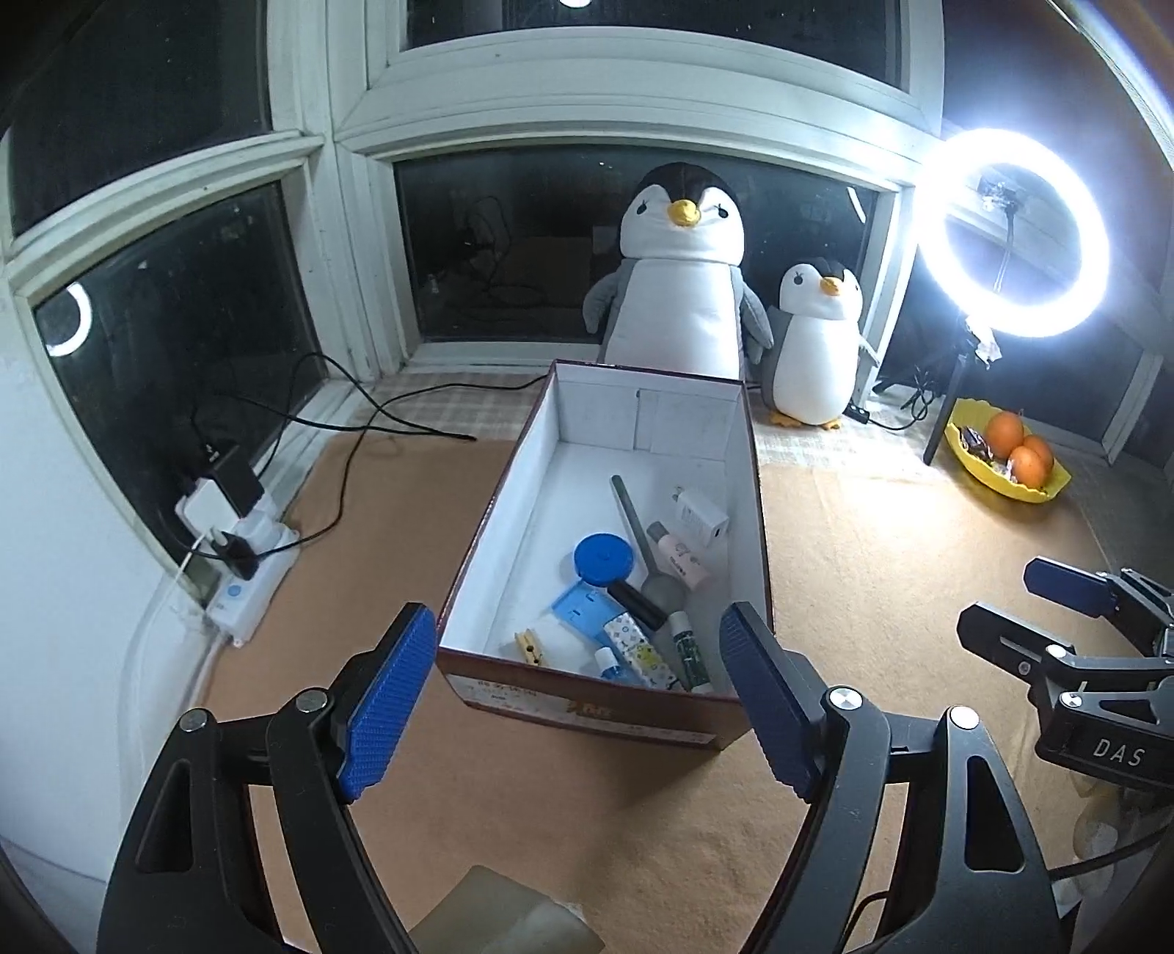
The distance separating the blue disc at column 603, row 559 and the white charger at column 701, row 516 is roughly 9.2 cm.
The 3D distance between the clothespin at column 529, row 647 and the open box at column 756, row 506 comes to 19.3 cm.
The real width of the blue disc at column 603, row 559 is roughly 5.1 cm.
